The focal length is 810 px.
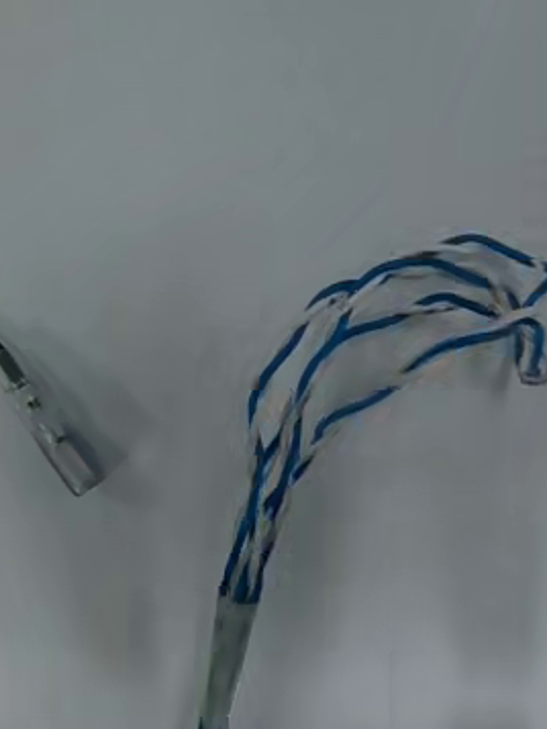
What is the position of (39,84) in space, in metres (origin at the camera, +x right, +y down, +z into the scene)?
(-0.030, -0.036, 0.108)

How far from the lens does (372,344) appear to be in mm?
110

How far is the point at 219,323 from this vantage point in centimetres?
11.2

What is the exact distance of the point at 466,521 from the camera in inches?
4.49

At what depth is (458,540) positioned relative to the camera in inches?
4.51

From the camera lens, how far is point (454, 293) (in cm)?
10.8

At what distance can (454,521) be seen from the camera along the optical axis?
0.374ft

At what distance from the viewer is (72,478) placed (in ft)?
0.382

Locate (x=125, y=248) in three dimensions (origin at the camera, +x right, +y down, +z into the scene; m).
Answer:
(-0.020, -0.016, 0.111)

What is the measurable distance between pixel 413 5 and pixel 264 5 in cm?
1.9

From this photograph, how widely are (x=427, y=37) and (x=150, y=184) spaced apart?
0.041 meters

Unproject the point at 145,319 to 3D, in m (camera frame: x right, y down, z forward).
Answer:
(-0.017, -0.006, 0.112)

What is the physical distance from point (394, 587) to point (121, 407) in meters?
0.047

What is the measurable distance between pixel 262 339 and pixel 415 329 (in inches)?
0.82

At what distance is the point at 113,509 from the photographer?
11.8 cm

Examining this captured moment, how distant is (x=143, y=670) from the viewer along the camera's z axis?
0.123 metres

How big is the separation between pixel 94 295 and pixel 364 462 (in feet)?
0.144

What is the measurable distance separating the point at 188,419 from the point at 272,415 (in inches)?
0.46
